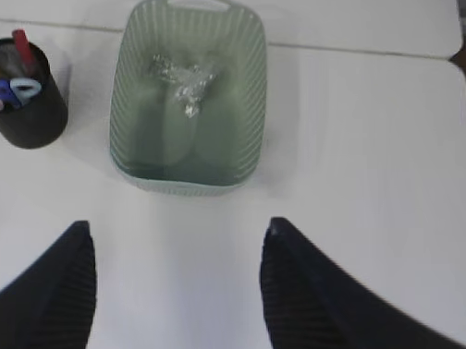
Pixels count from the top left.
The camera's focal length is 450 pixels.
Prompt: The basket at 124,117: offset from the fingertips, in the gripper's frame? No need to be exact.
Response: Left by 0.05 metres, then down by 0.11 metres, then forward by 0.35 metres

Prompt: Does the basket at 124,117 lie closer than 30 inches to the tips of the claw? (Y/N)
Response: Y

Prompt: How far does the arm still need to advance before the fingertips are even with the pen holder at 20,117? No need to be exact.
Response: 0.31 metres

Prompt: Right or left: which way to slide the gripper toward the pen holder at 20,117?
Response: Left

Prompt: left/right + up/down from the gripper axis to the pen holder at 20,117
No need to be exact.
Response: Left by 0.14 metres, then down by 0.09 metres

